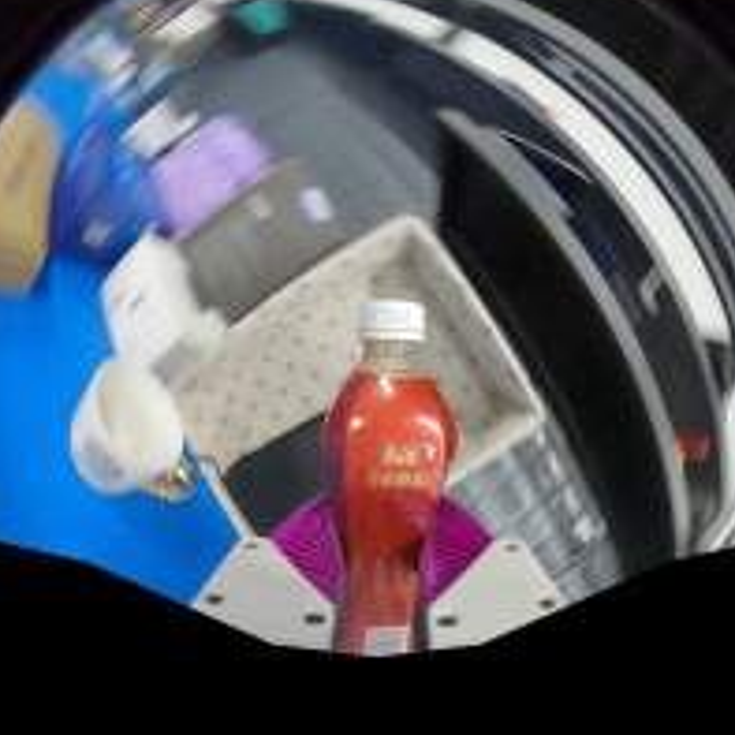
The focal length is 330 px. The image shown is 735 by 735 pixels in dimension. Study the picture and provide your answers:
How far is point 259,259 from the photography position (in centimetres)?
37.9

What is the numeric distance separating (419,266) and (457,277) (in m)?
0.070

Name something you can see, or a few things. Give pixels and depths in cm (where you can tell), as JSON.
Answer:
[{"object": "pale woven mat", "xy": [277, 363], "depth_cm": 40.4}, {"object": "white cup", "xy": [128, 423], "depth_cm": 20.1}, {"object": "blue table", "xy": [35, 412]}, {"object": "white box", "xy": [154, 296], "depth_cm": 28.3}, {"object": "red plastic bottle", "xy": [389, 468], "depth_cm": 10.0}]

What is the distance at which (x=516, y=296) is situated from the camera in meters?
0.429

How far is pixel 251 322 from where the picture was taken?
32.8 centimetres

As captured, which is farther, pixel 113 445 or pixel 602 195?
pixel 602 195

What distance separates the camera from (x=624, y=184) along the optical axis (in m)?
0.480

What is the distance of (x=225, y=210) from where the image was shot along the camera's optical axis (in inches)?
13.76

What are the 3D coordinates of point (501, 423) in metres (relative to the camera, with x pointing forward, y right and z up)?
(0.324, 0.143, -0.060)

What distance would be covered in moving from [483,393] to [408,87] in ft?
2.608

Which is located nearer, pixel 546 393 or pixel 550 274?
pixel 550 274

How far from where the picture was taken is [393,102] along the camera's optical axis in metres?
0.609

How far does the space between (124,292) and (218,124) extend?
12.60 inches

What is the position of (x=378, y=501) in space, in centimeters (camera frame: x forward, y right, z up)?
(10.2, 0.3, -4.4)

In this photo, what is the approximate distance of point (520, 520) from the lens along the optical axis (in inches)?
14.73

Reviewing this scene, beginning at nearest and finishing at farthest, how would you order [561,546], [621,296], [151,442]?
[151,442], [561,546], [621,296]

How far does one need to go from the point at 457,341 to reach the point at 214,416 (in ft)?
1.067

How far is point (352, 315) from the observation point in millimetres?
396
